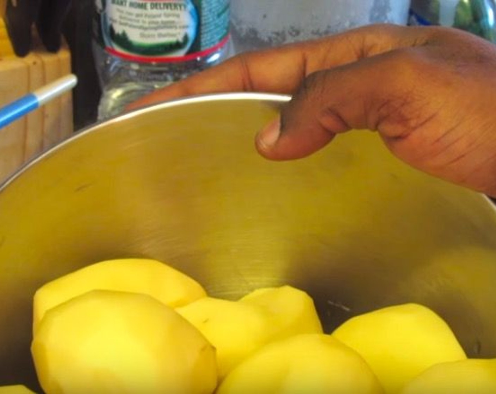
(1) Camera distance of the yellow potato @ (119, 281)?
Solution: Depth: 56.2 cm.
